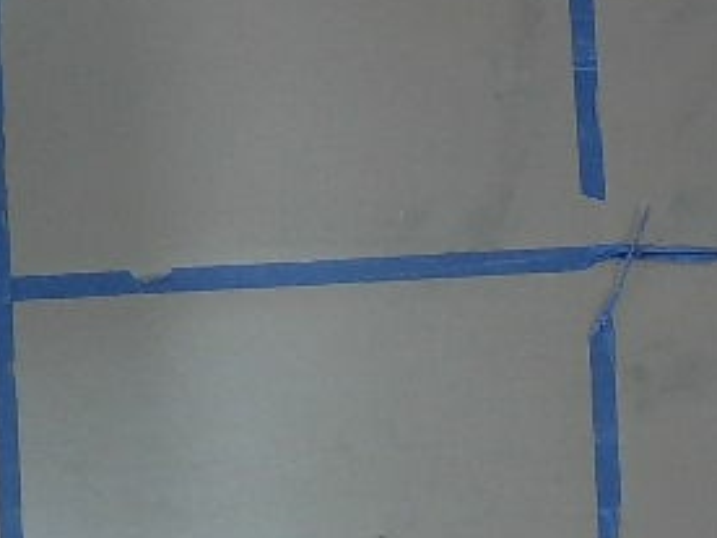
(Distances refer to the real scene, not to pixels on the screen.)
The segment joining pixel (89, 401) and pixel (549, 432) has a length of 7 in.
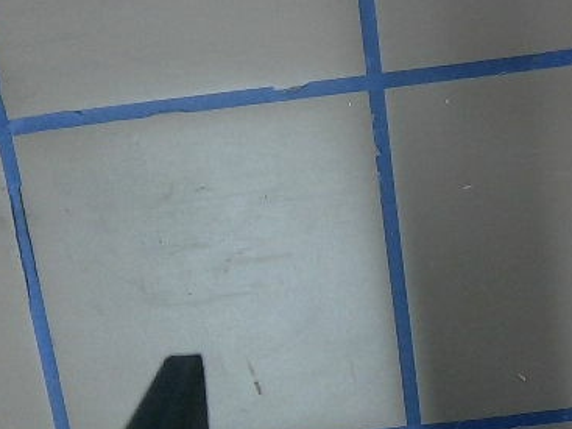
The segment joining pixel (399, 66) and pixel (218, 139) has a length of 5 in.
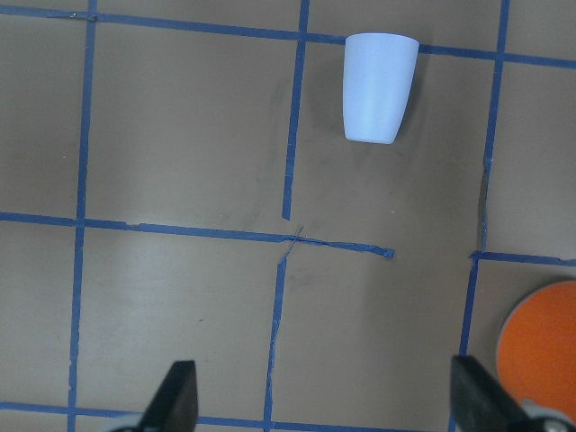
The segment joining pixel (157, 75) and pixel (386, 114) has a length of 11 in.
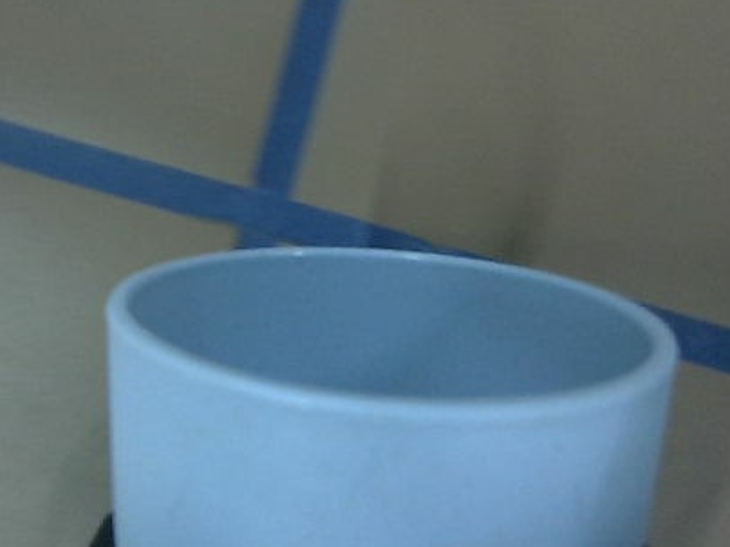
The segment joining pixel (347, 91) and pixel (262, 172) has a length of 1 in.
